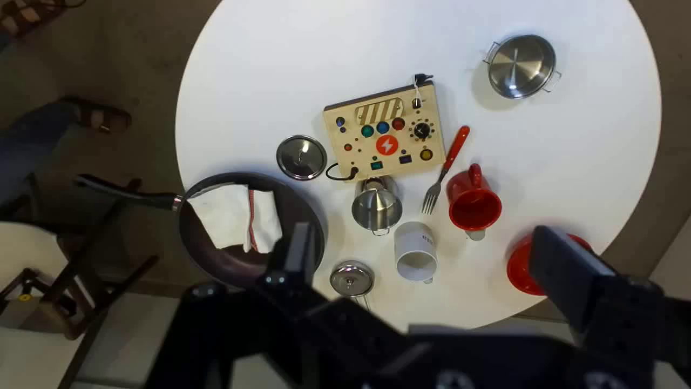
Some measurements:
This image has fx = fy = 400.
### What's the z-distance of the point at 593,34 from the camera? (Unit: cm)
61.5 centimeters

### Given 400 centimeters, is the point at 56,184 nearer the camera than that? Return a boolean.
true

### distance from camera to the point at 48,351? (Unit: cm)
166.7 centimeters

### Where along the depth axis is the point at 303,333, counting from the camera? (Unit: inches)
3.8 inches

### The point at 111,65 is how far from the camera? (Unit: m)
1.484 meters

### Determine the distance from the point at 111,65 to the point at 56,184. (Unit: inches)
27.6 inches

